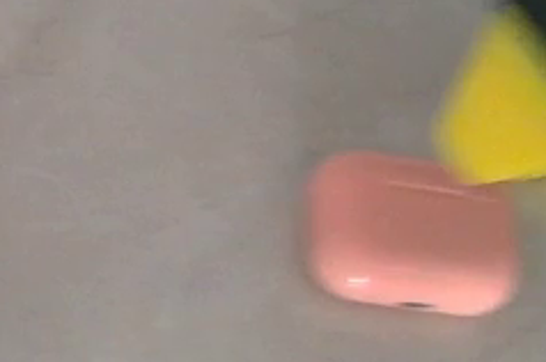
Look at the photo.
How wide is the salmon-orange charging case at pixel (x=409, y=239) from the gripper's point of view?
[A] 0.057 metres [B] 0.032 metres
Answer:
[A] 0.057 metres
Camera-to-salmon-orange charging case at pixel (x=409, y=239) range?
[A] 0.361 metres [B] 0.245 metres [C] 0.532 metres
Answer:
[B] 0.245 metres
